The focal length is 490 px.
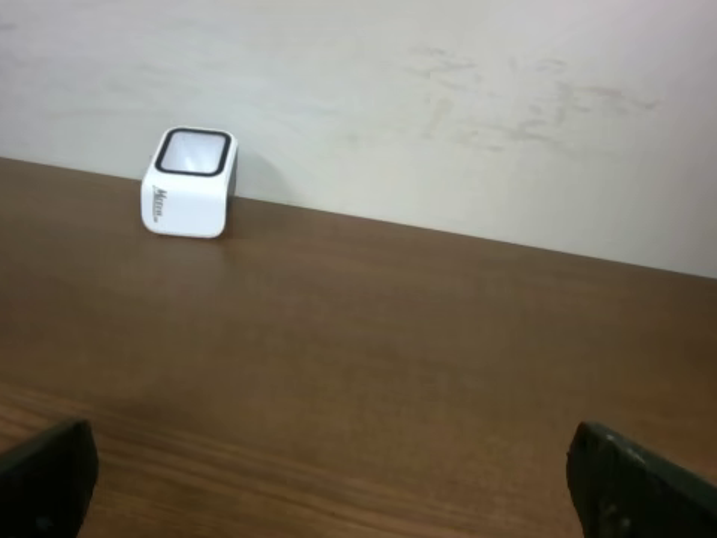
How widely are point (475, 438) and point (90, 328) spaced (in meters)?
0.303

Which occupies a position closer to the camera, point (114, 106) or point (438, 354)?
point (438, 354)

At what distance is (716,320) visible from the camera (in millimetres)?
532

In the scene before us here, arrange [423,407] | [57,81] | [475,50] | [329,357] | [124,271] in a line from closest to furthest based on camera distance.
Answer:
[423,407]
[329,357]
[124,271]
[475,50]
[57,81]

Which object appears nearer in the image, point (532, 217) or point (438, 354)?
point (438, 354)

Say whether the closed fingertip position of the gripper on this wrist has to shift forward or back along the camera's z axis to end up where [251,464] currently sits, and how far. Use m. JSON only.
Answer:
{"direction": "forward", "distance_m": 0.193}

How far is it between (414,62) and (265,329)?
34.5 centimetres

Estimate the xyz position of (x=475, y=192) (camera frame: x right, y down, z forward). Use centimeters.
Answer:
(14.4, -9.5, 60.7)

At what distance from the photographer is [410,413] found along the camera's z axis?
345 mm

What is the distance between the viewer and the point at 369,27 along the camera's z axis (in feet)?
1.749

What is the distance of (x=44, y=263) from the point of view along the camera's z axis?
441 mm

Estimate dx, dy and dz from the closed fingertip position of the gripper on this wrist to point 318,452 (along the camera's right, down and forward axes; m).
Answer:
(-0.019, 0.081, 0.209)

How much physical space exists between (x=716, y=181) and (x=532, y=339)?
1.059 ft

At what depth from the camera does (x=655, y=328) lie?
0.501 metres

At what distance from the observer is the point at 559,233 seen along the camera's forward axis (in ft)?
2.036

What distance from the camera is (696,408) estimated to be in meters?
0.399

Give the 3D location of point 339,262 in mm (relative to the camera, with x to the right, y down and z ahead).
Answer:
(-21, -7, 525)

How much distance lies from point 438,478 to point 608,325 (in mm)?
286

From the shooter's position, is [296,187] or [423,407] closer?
[423,407]

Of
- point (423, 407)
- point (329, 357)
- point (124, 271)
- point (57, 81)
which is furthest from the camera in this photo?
point (57, 81)

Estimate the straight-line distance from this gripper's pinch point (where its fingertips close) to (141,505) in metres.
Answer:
0.215

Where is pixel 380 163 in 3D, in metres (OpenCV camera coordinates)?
(0.026, -0.131, 0.603)

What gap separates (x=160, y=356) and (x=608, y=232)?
535mm

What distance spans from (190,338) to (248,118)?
1.062ft

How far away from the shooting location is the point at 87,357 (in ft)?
1.127

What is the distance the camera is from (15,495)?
2.73 inches

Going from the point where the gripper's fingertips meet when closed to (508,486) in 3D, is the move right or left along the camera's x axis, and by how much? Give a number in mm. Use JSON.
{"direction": "right", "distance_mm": 98}
